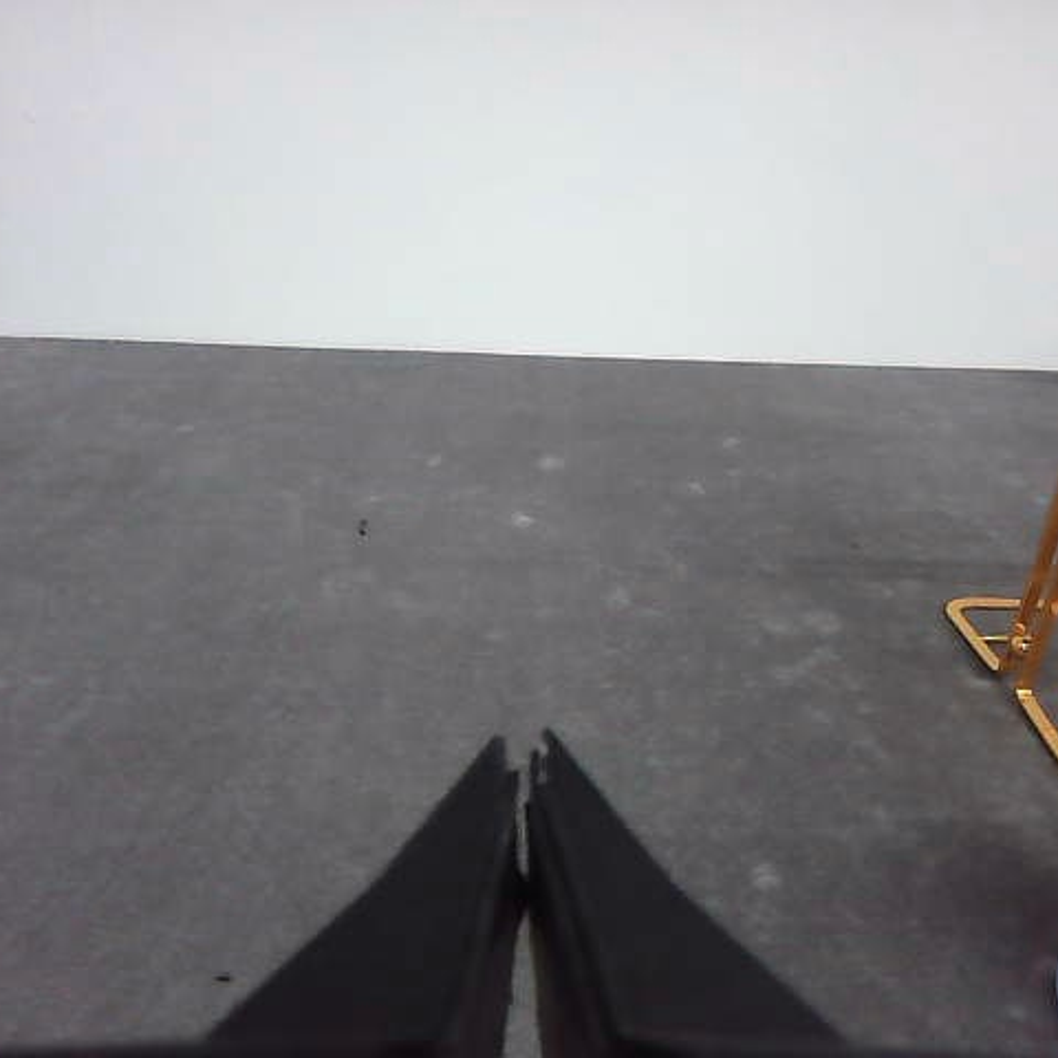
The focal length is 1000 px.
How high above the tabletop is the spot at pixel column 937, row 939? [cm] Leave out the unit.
0.0
